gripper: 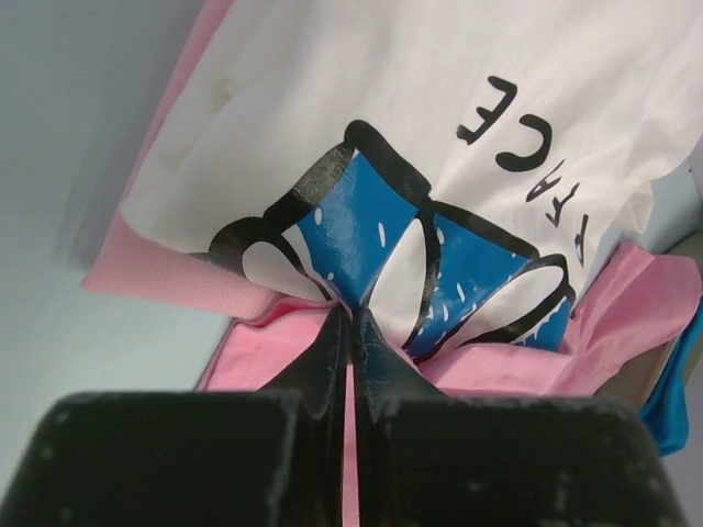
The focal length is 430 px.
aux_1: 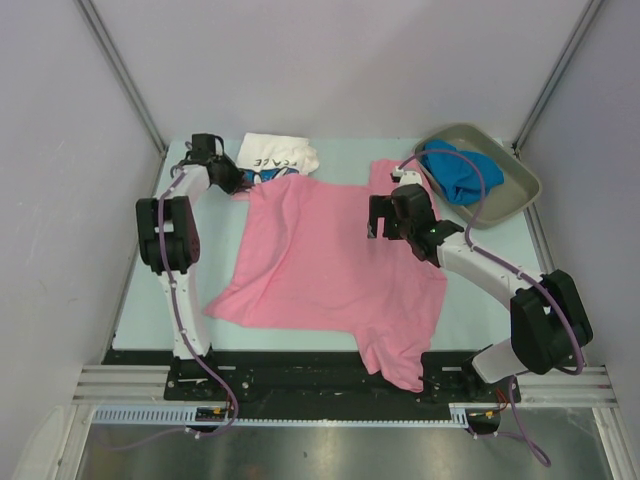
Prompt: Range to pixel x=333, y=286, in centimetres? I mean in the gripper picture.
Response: 13.2

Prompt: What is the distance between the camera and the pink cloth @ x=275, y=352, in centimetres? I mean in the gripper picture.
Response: 18.4

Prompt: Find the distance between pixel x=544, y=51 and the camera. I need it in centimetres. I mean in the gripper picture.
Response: 14.4

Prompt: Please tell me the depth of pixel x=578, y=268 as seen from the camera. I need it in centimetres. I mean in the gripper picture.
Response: 22.0

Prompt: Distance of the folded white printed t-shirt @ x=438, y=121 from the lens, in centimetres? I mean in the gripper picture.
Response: 12.9

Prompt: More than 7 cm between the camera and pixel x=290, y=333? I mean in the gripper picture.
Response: Yes

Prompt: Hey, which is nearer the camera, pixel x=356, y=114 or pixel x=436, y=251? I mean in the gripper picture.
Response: pixel x=356, y=114

